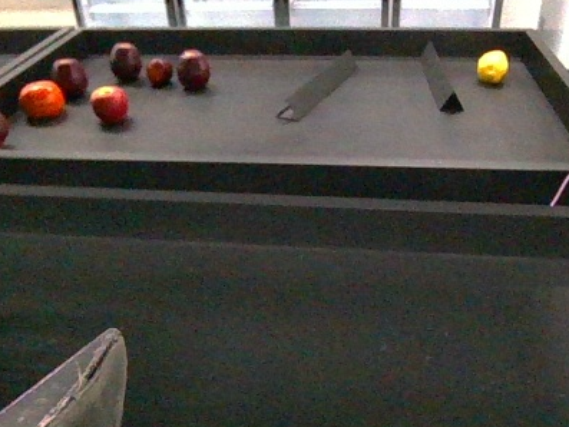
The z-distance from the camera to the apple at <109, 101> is 107.3 centimetres.
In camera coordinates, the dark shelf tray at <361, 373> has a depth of 60.2 centimetres.
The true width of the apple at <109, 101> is 6.5 centimetres.
